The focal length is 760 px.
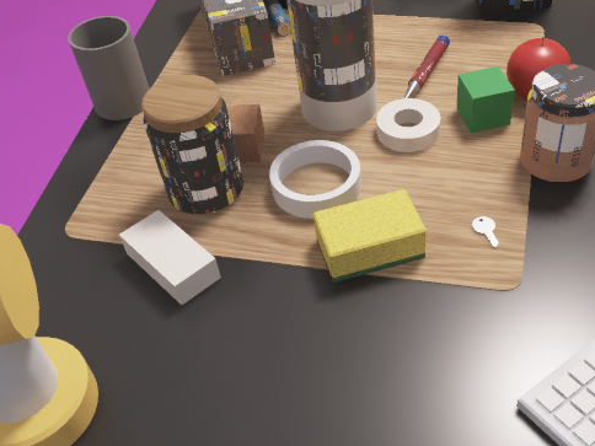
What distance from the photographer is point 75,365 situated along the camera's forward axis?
2.093ft

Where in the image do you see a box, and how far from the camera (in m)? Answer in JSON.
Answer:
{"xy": [232, 10], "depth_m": 0.930}

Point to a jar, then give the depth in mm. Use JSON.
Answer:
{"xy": [563, 122], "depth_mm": 713}

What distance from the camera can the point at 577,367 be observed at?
59.9cm

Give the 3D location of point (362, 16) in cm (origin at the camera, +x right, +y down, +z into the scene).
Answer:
(6.6, -20.8, 78.0)

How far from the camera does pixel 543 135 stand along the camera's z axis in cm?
73.3

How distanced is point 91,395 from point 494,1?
0.698 meters

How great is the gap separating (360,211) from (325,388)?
17.5 cm

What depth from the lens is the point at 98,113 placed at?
932 millimetres

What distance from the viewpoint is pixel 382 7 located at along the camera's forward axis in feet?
3.415

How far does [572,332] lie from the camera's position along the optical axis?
0.644m

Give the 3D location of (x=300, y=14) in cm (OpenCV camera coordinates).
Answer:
(0.4, -20.8, 77.7)

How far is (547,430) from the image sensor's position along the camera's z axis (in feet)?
1.885

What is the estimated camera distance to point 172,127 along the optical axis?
71.4 cm
